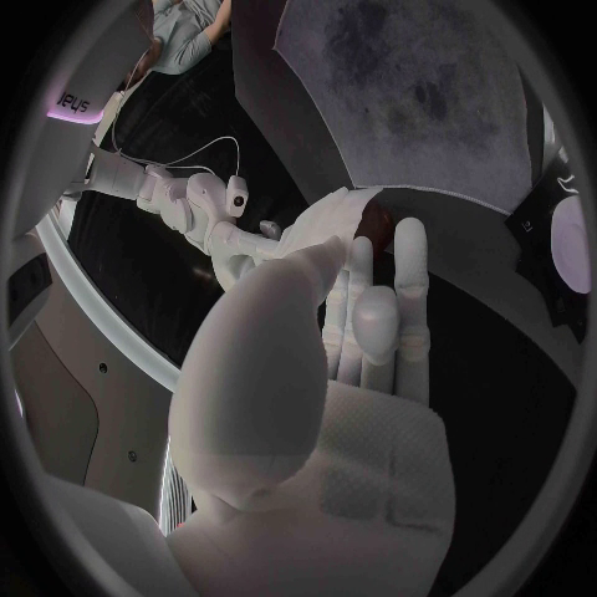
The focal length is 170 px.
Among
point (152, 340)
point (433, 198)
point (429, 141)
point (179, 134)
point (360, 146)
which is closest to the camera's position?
point (429, 141)

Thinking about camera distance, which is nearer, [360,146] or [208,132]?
[360,146]

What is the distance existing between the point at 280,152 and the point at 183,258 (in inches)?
34.87

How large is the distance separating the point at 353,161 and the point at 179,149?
1.116 m

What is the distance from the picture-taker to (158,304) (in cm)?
100.0

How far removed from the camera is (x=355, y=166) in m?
0.292

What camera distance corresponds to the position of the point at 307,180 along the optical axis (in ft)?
1.765

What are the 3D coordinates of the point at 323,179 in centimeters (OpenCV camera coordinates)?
(6.8, -27.7, 44.1)

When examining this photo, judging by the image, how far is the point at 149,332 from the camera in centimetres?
102.1

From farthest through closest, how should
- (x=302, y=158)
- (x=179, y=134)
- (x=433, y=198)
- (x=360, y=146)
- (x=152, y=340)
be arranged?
(x=152, y=340), (x=179, y=134), (x=302, y=158), (x=360, y=146), (x=433, y=198)

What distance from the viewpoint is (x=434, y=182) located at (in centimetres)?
16.2

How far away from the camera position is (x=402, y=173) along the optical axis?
205mm

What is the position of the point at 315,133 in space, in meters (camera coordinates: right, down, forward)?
(0.033, -0.297, 0.310)

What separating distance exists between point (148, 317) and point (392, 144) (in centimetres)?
156.8

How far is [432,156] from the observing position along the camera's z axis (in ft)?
0.463

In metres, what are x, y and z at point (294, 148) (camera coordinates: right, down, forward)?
(-0.019, -0.369, 0.441)

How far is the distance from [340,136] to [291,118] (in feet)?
0.537

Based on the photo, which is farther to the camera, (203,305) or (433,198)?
(203,305)

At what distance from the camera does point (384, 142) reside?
0.190m

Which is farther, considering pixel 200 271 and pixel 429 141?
pixel 200 271

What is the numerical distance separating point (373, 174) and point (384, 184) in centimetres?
2.6

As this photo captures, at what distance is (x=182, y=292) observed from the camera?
1043 millimetres

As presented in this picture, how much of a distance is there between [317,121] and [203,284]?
110.8cm
